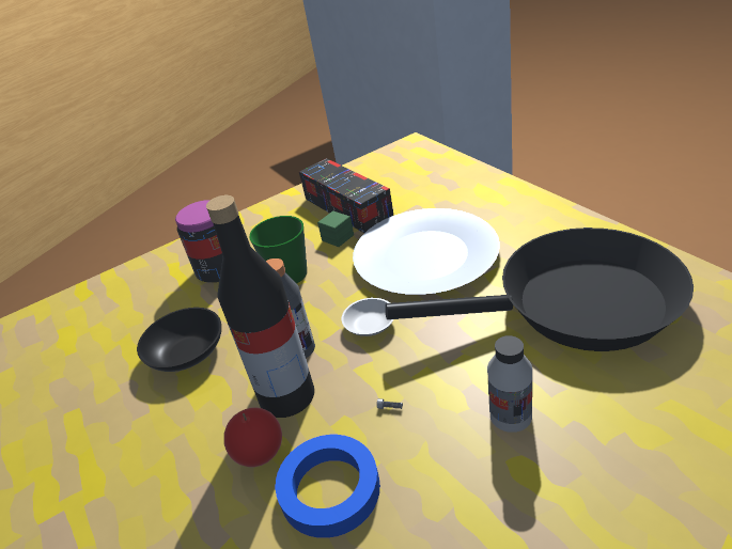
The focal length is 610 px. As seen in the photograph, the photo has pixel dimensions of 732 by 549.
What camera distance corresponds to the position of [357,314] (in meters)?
0.907

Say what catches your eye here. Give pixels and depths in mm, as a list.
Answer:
- bowl (180, 340): 928 mm
- cup (285, 251): 948 mm
- pan (581, 289): 878 mm

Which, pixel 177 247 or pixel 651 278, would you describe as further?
pixel 177 247

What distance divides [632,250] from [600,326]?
0.151 meters

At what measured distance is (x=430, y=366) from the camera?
811 millimetres

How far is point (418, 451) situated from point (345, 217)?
1.564ft

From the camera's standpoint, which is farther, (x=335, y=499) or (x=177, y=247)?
(x=177, y=247)

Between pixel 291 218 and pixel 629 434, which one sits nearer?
pixel 629 434

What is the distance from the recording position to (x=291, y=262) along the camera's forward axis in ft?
3.174

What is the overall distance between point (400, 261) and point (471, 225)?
14.0 centimetres

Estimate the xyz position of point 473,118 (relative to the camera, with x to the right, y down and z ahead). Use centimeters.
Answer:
(38.3, -55.6, 216.3)

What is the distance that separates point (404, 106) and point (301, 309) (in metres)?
1.600

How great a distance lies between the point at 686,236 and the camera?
234.9 centimetres

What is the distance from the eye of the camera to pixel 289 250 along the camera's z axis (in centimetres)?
95.0

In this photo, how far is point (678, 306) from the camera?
2.604 ft

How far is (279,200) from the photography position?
1.236 meters

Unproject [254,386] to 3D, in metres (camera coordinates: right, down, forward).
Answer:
(-0.139, 0.140, 0.758)

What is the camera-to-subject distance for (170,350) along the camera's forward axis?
91.2 centimetres
